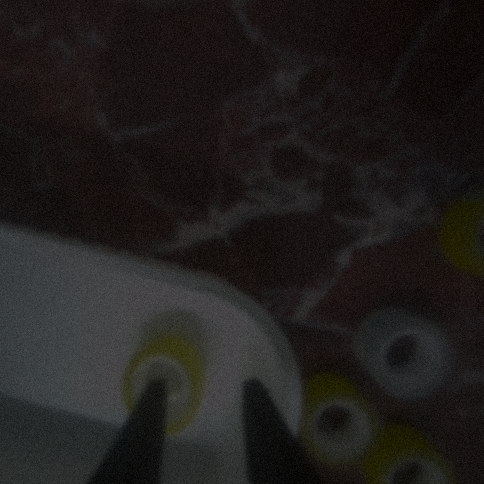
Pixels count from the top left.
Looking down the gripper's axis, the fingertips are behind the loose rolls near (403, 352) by 66mm.
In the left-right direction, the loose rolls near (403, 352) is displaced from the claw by 130mm right.
